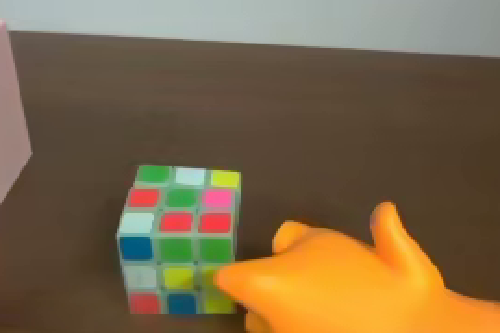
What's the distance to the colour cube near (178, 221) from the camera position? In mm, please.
Around 295 mm
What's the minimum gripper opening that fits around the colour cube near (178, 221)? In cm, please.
Around 5.7 cm
